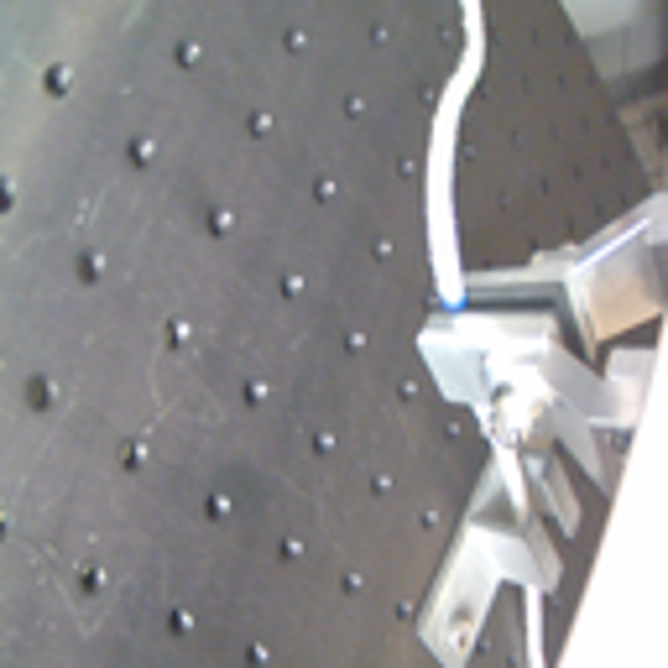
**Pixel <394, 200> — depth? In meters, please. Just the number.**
0.176

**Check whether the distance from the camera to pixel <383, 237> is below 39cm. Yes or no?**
Yes

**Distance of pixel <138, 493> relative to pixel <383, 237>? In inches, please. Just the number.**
3.7

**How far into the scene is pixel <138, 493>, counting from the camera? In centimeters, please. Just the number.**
12.5

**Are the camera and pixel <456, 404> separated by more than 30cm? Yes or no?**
No

